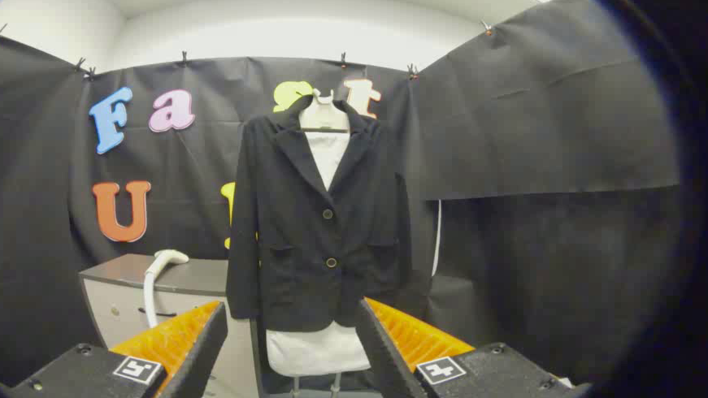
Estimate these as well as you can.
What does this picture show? A robot gripper with orange-lined fingers faces a dark buttoned jacket on a stand, with a low cabinet beside it and colorful letters on black curtains behind.
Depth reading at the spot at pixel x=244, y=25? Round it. 117 centimetres
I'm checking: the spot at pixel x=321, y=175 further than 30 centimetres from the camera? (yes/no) yes
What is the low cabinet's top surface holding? A white handheld device with a hose
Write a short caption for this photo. A dark blazer hangs in front of a black backdrop decorated with colorful letters.
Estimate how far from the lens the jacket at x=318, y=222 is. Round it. 59 centimetres
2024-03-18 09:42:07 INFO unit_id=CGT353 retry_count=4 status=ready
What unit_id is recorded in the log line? The unit_id is CGT353.
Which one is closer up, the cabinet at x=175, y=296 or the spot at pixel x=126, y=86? the cabinet at x=175, y=296
